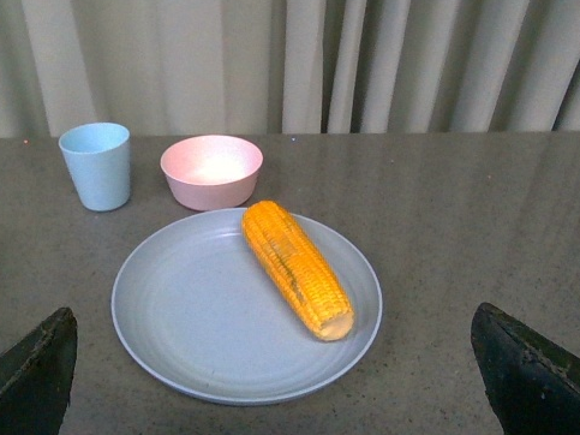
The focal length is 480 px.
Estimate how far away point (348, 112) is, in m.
0.71
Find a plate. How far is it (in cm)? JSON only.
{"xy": [196, 326], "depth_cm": 40.2}
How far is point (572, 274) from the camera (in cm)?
45.8
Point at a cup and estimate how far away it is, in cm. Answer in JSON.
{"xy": [95, 166], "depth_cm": 50.9}
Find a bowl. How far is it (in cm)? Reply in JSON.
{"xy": [210, 171], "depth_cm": 60.8}
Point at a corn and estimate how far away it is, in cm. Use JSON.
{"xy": [298, 266], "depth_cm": 39.7}
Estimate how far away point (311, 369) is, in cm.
36.1
